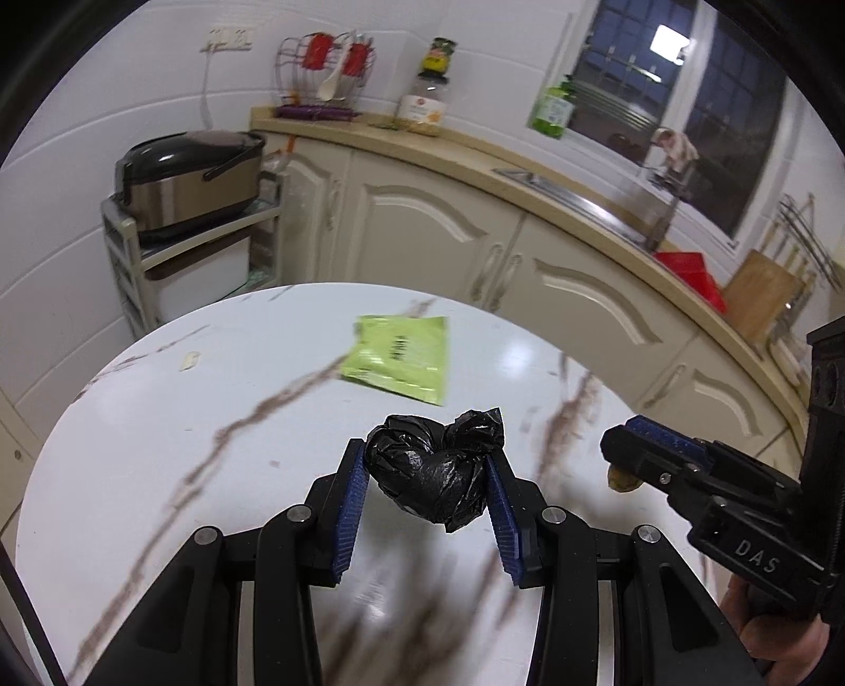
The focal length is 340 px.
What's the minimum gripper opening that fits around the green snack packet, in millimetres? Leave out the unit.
76
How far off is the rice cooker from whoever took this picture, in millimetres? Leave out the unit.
447
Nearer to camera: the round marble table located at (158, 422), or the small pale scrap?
round marble table
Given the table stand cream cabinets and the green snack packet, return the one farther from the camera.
table stand cream cabinets
